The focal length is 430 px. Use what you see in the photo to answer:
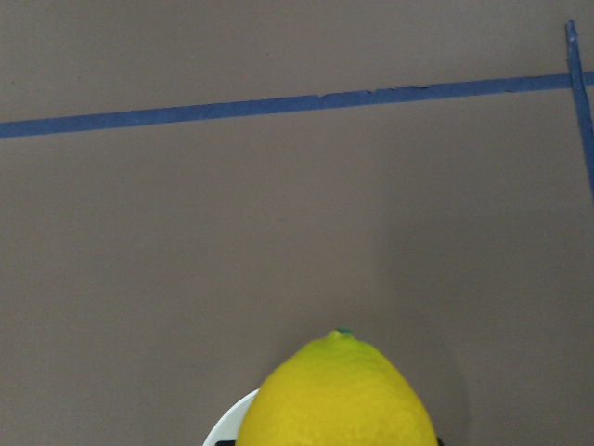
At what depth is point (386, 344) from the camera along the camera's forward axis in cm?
26.0

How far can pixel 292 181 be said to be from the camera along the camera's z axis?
0.269 m

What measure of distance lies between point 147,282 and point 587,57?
1.039ft

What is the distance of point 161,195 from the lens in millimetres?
266

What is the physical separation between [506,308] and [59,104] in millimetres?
304

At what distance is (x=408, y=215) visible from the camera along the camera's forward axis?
0.268 m

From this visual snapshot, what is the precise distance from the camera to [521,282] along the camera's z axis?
26.5cm

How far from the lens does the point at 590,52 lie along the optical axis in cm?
28.1

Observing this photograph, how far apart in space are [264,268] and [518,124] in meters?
0.185

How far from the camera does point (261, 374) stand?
0.258m

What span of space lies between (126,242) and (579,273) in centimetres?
28.0

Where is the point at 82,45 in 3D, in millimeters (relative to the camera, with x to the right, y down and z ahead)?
(-137, -114, 274)

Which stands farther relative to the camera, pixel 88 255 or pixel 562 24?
pixel 562 24

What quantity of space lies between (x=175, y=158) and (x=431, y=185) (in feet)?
0.526

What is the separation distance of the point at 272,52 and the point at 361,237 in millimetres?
131

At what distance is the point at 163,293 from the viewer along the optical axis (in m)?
0.261

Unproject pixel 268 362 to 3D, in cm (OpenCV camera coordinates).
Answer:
(-1.7, 8.3, 25.8)

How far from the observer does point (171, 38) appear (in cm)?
27.5

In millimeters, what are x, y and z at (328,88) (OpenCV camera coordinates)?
(20, -87, 275)

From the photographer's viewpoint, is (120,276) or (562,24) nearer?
(120,276)
